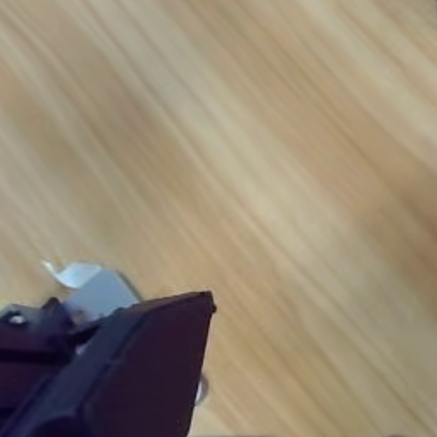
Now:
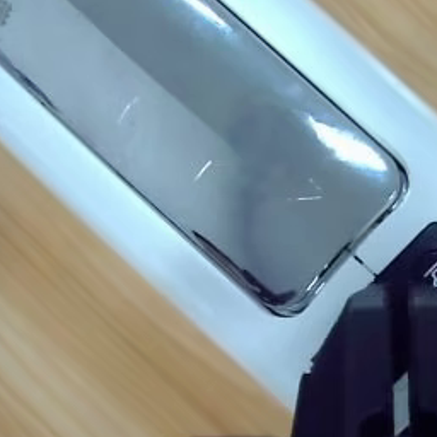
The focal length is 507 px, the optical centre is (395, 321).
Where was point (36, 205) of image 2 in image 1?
[276, 5]
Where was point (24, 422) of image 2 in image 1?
[227, 210]
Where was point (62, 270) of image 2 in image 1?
[292, 66]
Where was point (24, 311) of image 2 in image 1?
[247, 102]
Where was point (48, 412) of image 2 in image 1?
[255, 202]
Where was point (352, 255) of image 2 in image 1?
out of view
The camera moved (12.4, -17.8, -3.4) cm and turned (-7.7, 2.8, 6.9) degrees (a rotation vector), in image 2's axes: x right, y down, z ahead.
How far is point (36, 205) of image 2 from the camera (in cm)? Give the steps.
Match in image 1: (276, 5)
Lens distortion: small
Without the rotation = (276, 5) rotated by (7.7, -2.8, -6.9) degrees = (190, -84)
Disparity in y = -84 − 205 = -289 px
Pixels from centre = -84 − 321 = -405 px
Depth = (focal length × move down − pixels from centre × move ahead) ÷ disparity = (507 × (-17.8) − (-405) × (-3.4)) ÷ (-289) = (-9024.6 − 1377) ÷ (-289) = -10401.6 ÷ (-289) = 36.0 cm
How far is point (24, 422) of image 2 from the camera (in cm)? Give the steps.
Match in image 1: (227, 210)
Lens distortion: small
Without the rotation = (227, 210) rotated by (7.7, -2.8, -6.9) degrees = (175, 157)
Disparity in y = 157 − 422 = -265 px
Pixels from centre = 157 − 321 = -164 px
Depth = (focal length × move down − pixels from centre × move ahead) ÷ disparity = (507 × (-17.8) − (-164) × (-3.4)) ÷ (-265) = (-9024.6 − 557.6) ÷ (-265) = -9582.2 ÷ (-265) = 36.2 cm
